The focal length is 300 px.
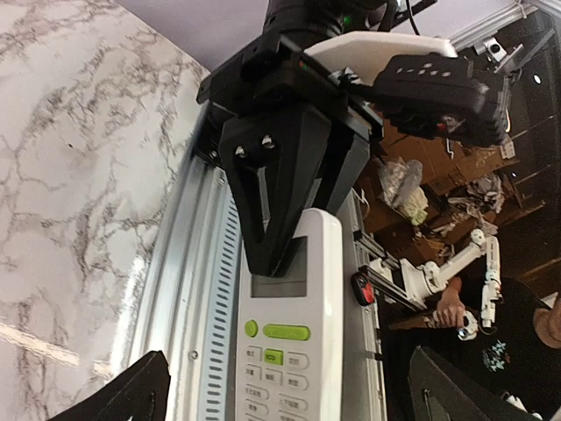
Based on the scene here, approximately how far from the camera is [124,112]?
0.373 meters

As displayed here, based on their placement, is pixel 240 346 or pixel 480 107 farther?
pixel 240 346

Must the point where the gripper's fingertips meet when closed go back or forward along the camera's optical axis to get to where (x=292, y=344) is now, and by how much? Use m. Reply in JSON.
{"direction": "forward", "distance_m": 0.023}

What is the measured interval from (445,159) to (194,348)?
265.8 centimetres

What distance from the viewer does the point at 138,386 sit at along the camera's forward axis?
7.2 cm

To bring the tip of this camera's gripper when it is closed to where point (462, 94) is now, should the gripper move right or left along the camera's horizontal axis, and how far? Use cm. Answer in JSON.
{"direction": "right", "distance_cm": 5.8}

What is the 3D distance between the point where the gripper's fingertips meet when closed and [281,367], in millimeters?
26

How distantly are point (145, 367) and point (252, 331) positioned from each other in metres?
0.061

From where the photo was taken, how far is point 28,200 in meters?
0.227

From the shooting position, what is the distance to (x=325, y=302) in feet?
0.371

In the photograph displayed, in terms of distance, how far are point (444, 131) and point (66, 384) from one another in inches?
13.24

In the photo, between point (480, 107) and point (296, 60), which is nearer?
point (480, 107)

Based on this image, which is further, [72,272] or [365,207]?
[365,207]

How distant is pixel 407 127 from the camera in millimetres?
119

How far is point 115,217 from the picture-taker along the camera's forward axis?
1.008 ft

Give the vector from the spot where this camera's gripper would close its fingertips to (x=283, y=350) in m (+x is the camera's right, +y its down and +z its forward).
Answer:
(-0.002, 0.004, 0.025)

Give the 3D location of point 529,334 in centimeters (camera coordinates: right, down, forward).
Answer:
(72.4, 35.1, 62.8)

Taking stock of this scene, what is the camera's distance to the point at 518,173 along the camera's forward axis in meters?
2.912

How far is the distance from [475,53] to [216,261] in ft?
2.429

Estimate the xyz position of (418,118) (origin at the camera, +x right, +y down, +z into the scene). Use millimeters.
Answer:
(54, -40, 108)

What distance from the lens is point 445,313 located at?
0.776m

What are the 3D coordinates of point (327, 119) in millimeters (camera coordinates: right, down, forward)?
(19, -45, 131)

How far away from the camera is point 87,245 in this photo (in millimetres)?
267

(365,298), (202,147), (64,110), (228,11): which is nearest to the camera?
(64,110)

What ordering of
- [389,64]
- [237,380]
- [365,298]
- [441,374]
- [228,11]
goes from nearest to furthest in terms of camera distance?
[441,374]
[389,64]
[237,380]
[228,11]
[365,298]

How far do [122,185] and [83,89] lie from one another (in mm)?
163

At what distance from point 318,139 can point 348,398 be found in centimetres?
52.5
